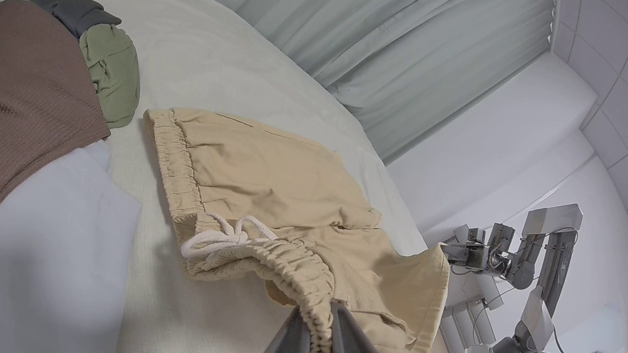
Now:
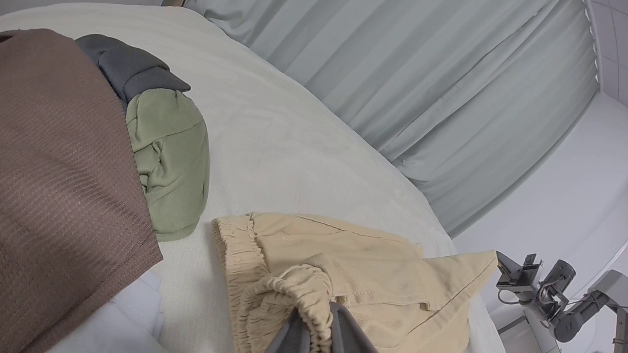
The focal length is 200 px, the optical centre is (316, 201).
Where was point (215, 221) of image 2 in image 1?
[145, 112]
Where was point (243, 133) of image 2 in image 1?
[166, 54]
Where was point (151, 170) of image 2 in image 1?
[100, 79]
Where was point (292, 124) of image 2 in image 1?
[215, 46]
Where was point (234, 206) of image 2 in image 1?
[159, 104]
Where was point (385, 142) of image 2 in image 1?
[320, 69]
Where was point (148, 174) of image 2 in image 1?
[98, 82]
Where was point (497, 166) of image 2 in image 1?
[432, 99]
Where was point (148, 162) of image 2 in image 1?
[97, 74]
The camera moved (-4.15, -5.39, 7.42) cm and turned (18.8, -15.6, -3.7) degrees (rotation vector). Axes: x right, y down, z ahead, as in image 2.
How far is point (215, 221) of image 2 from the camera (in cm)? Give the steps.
Match in image 1: (145, 112)
Lens distortion: too large to triangulate
Estimated depth ≈ 14.3 cm
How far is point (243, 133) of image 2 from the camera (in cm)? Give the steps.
Match in image 1: (166, 54)
Lens distortion: too large to triangulate
Estimated depth ≈ 26.4 cm
